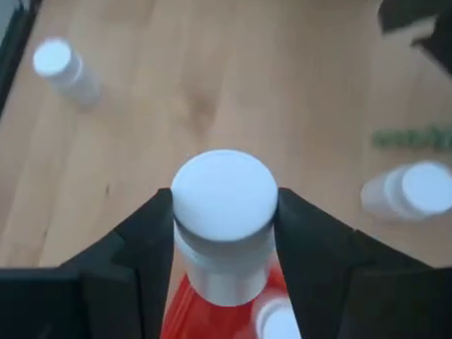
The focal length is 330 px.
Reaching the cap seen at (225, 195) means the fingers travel 0.1 cm right, 0.9 cm up and 0.4 cm back.
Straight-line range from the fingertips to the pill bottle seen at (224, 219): 1.1 cm.
